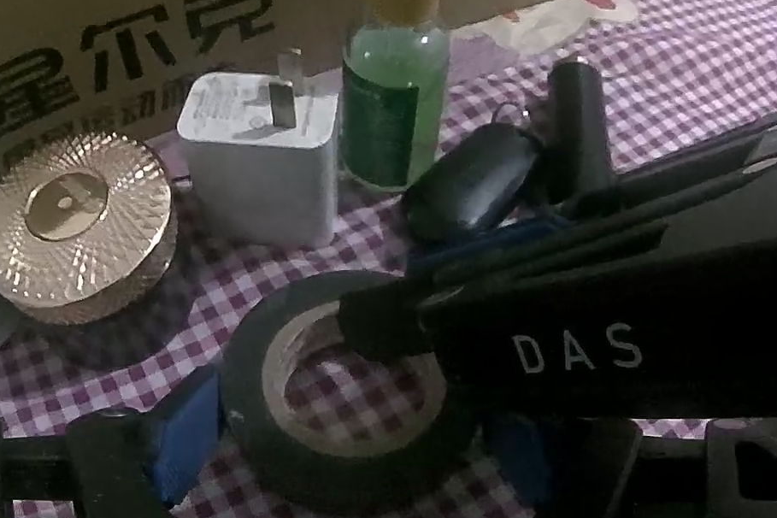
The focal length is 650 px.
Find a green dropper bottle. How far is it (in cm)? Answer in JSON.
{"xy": [397, 53], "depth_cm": 16.9}
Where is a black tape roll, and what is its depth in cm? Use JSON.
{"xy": [359, 477], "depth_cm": 13.3}
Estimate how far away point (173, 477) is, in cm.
10.6
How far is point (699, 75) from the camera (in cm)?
25.0
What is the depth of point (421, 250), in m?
0.196
